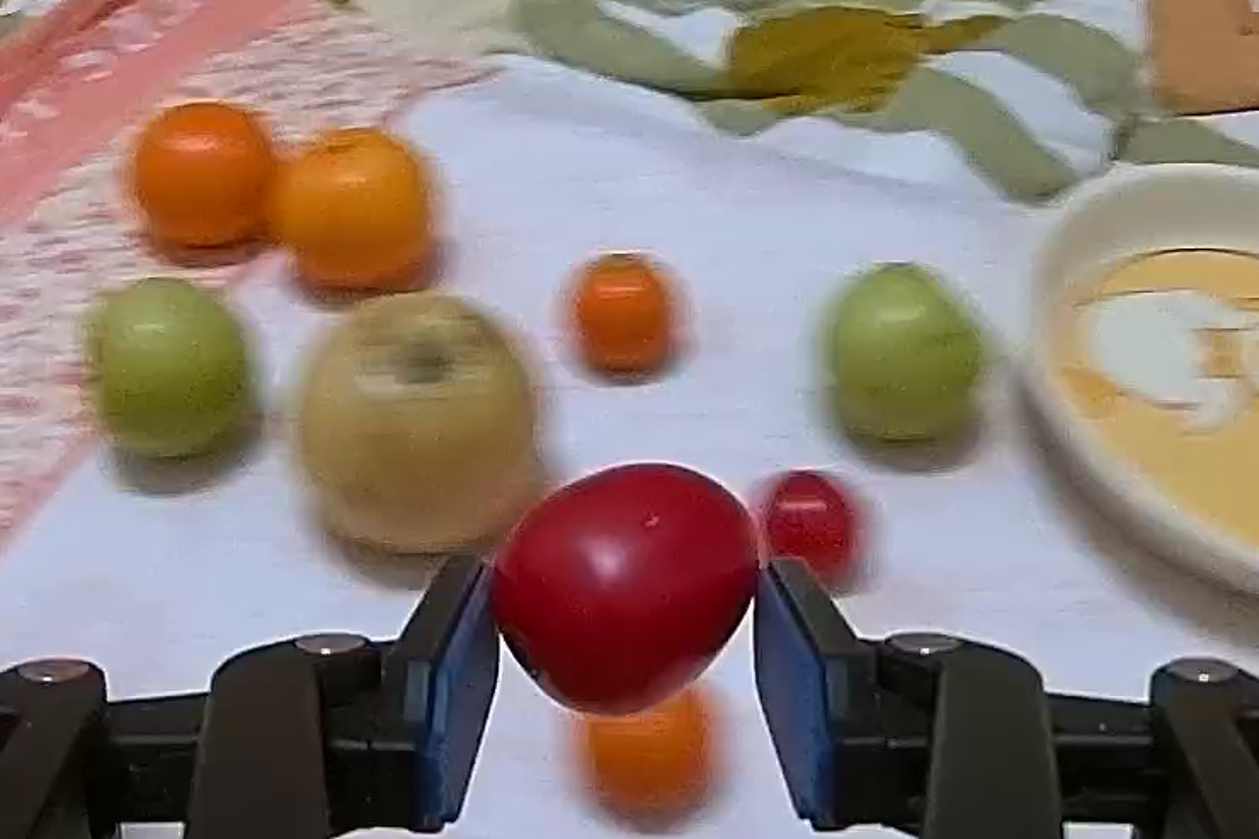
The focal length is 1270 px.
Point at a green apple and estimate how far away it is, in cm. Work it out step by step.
Pixel: (905, 356)
Edges: (904, 264), (904, 441)
Span in the image = 441 - 264 = 177 px
Actual span ≈ 5.2 cm
Distance from the camera = focal length * actual span / span in the image = 1270 * 5.2 / 177 = 37.3 cm
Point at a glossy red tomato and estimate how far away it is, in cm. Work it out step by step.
Pixel: (621, 579)
Edges: (532, 674), (721, 485)
Span in the image = sqrt((721 - 532)^2 + (674 - 485)^2) = 267 px
Actual span ≈ 3.0 cm
Distance from the camera = focal length * actual span / span in the image = 1270 * 3.0 / 267 = 14.3 cm
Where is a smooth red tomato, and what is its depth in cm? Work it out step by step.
Pixel: (812, 518)
Edges: (762, 498), (860, 546)
Span in the image = sqrt((860 - 762)^2 + (546 - 498)^2) = 109 px
Actual span ≈ 3.0 cm
Distance from the camera = focal length * actual span / span in the image = 1270 * 3.0 / 109 = 35.0 cm
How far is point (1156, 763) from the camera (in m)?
0.09
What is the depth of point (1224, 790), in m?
0.07
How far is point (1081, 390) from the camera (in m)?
0.39
